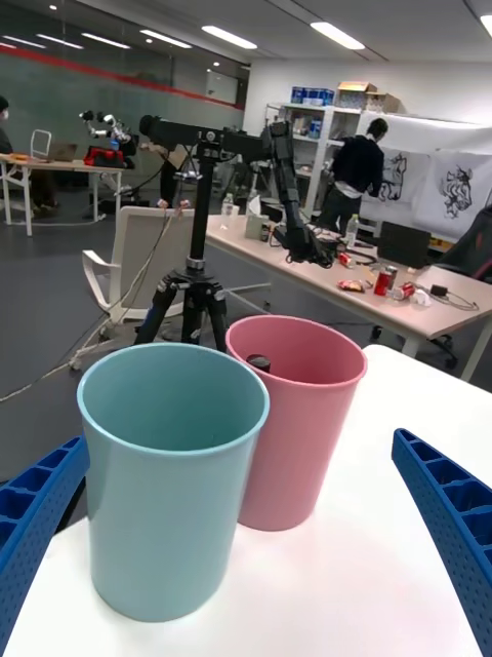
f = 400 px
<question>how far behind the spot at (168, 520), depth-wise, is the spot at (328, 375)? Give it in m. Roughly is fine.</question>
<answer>0.21</answer>
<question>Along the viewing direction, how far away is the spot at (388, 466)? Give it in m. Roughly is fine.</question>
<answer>0.63</answer>
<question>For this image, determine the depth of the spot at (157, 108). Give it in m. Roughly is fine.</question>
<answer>7.05</answer>
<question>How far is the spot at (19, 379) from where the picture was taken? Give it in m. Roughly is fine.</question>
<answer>2.05</answer>
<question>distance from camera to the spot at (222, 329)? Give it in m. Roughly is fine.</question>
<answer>0.93</answer>
